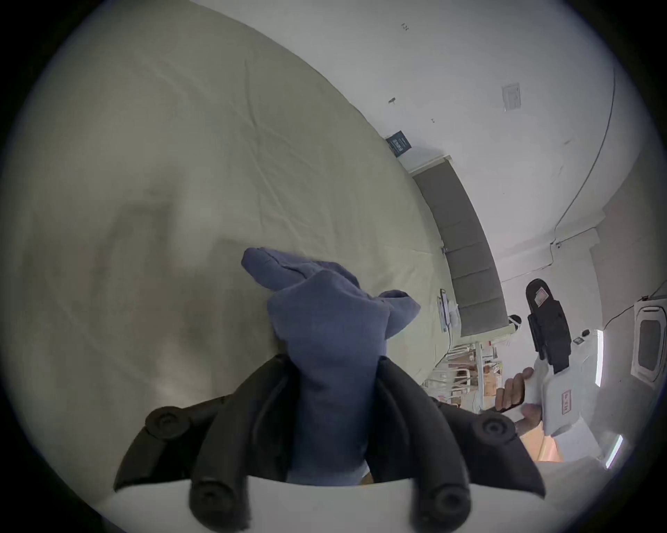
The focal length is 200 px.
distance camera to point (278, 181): 7.7 in.
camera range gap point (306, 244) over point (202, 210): 3.2 in.
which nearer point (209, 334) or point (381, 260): Point (209, 334).
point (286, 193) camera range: 7.9 in.
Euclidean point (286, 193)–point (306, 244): 2.4 in.
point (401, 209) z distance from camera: 23.7 in.
